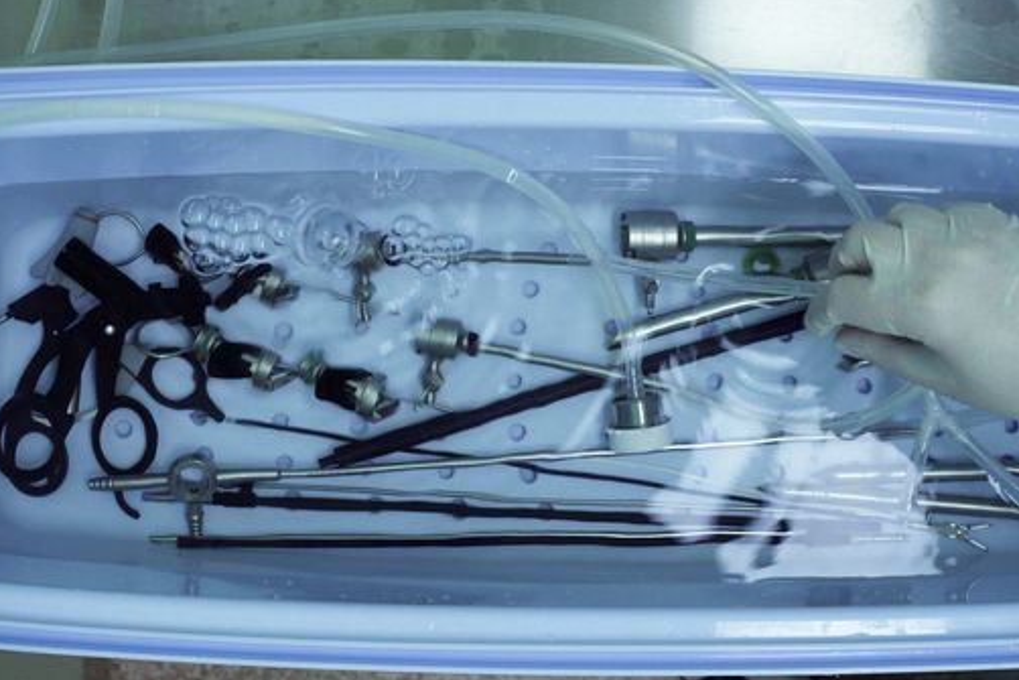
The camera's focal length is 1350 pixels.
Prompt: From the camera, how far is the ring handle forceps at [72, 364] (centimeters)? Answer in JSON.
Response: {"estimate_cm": 74.0}

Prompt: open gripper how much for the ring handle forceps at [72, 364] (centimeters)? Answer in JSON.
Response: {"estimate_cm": 10.4}

